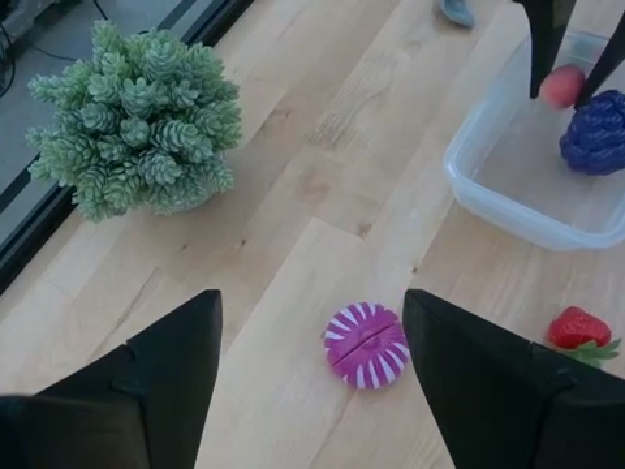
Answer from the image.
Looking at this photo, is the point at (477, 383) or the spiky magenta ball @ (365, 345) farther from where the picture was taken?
The spiky magenta ball @ (365, 345)
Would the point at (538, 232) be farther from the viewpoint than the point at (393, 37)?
Nope
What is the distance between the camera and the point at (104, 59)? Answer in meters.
~0.266m
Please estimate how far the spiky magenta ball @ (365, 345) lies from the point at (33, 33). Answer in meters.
~2.517m
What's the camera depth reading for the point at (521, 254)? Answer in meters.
~0.322m
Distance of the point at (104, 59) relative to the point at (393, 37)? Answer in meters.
~0.289m
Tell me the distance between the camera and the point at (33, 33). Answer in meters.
~2.012m
